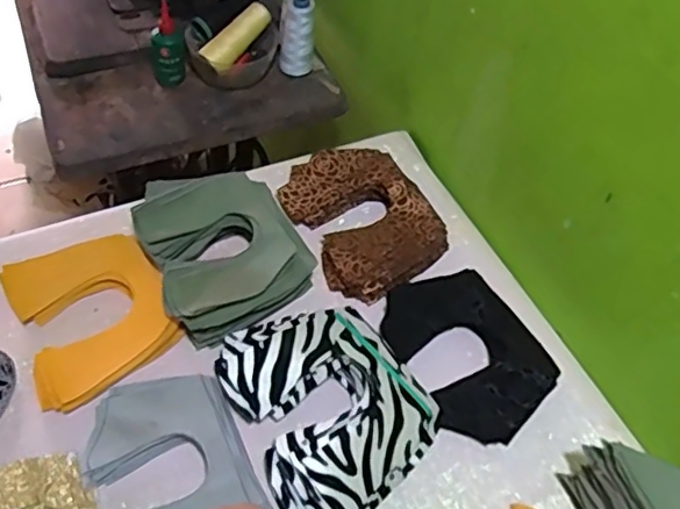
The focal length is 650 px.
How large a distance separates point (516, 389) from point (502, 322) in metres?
0.061

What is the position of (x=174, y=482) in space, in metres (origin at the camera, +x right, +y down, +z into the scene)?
(-0.142, 0.191, 0.571)

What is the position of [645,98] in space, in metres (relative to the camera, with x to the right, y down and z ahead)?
(0.226, -0.119, 0.509)

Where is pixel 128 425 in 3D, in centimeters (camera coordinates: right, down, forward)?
(-18.0, 14.3, 55.7)

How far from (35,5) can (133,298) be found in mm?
518

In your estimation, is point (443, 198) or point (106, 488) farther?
point (443, 198)

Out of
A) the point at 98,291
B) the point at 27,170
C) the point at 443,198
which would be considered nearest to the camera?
the point at 98,291

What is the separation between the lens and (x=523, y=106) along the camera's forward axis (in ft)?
2.075

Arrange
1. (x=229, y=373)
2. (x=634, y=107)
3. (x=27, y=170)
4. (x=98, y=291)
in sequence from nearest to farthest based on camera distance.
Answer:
(x=634, y=107) → (x=229, y=373) → (x=98, y=291) → (x=27, y=170)

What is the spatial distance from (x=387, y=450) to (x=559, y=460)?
167 mm

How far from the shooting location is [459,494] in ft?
1.959

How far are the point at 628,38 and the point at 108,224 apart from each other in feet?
1.701

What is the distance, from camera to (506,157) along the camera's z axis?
2.241 feet

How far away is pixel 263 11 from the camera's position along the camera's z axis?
0.832 meters

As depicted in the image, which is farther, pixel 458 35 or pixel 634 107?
pixel 458 35

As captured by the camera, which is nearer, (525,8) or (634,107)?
(634,107)

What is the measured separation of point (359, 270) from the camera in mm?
685

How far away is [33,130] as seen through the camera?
1.531 meters

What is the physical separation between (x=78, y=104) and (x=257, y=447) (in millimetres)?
486

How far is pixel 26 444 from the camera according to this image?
570 mm

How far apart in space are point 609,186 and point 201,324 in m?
0.371

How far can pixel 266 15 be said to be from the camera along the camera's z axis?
83.5 centimetres

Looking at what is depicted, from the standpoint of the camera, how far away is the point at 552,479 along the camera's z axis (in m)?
0.617
